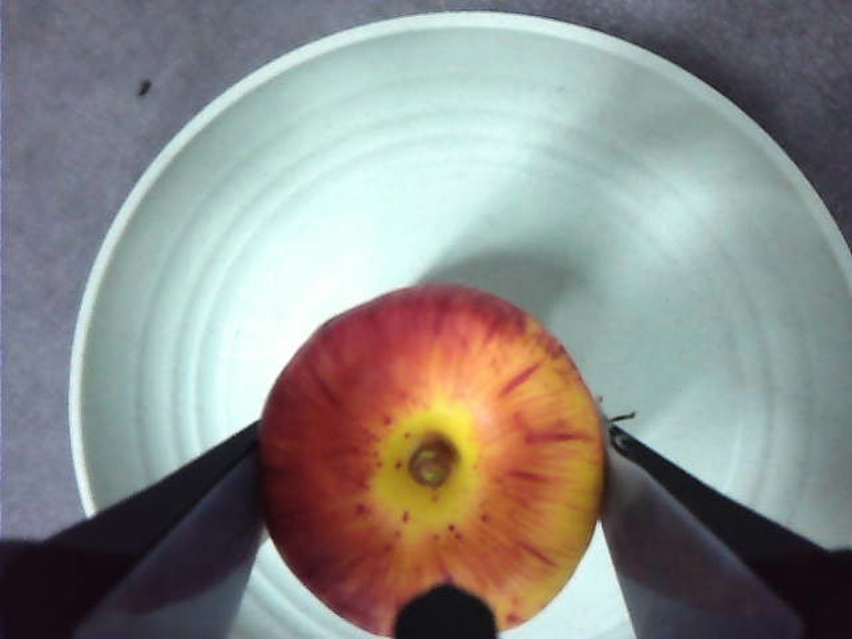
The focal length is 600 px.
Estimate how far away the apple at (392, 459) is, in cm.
10.9
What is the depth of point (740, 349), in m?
0.157
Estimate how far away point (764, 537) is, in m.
0.085
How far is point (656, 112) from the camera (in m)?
0.140
